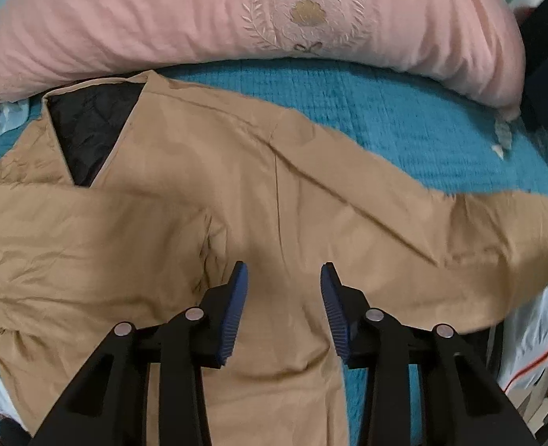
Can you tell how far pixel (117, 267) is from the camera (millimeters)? 180 millimeters.
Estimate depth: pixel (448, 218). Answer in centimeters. 22.3 centimeters.
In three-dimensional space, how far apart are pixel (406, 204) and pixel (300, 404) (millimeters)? 211 millimeters.
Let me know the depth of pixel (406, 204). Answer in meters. 0.208 meters.
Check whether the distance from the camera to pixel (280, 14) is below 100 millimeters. No.
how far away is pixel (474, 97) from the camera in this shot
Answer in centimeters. 24.4 centimeters.
